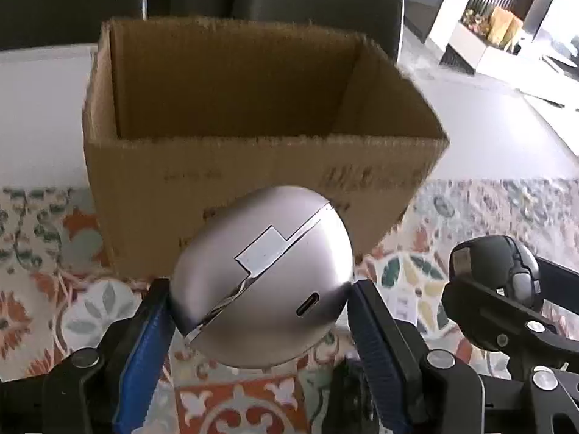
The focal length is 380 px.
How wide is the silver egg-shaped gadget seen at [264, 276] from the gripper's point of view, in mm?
58
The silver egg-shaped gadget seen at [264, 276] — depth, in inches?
4.0
